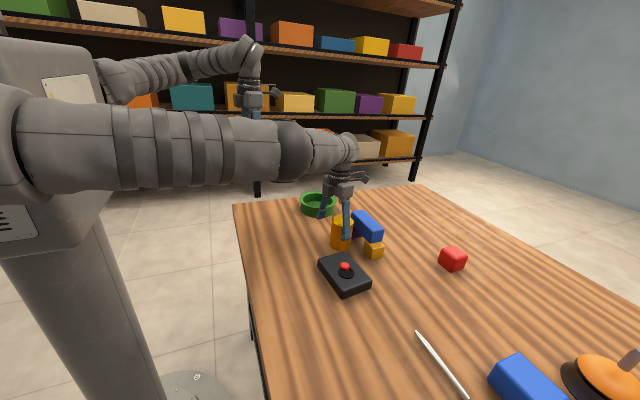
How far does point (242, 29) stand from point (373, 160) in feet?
6.369

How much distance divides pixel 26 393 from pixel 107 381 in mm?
941

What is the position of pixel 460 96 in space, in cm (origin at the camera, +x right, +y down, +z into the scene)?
(251.4, -185.2, 452.6)

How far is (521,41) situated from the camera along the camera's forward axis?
4224mm

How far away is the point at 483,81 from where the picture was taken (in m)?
4.873

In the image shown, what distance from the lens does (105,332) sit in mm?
556

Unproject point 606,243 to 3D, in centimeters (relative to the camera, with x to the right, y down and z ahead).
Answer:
(282.3, 42.9, 249.3)

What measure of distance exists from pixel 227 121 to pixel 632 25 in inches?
207.96

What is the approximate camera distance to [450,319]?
61.8cm

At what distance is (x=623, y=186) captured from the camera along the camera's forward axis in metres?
3.339

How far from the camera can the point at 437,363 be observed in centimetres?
50.8

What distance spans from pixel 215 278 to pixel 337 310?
4.424ft

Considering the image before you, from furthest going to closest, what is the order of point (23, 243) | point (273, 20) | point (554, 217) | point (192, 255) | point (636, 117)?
point (636, 117)
point (554, 217)
point (273, 20)
point (192, 255)
point (23, 243)

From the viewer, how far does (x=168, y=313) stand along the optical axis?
4.745 feet

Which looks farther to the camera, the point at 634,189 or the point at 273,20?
the point at 634,189

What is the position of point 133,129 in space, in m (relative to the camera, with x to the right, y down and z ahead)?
(-0.189, -0.071, 0.256)

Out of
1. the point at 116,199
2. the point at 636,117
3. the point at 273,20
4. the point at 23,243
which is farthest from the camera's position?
the point at 636,117

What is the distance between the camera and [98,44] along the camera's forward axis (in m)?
2.291

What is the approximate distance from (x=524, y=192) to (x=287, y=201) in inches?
153.03

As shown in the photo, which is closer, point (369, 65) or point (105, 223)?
point (105, 223)

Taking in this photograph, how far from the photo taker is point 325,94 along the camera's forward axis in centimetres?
274.8

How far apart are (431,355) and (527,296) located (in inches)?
15.64

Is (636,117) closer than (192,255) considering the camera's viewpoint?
No
